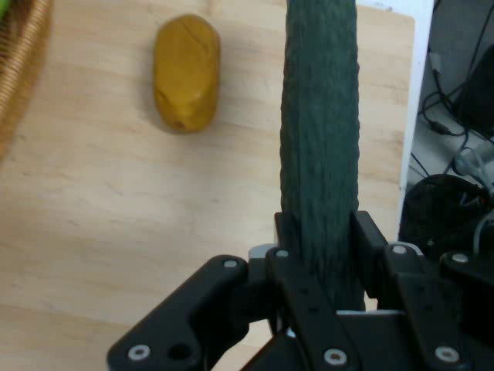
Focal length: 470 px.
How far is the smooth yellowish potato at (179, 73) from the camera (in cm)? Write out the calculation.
True size: about 4.9 cm
Opposite edges: (153, 73), (219, 73)
Size in pixels = 219 - 153 = 66 px
Distance = focal length * true size / size in pixels = 470 * 4.9 / 66 = 34.9 cm
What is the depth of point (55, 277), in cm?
33.7
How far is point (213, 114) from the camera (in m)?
0.365
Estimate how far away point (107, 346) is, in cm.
32.8
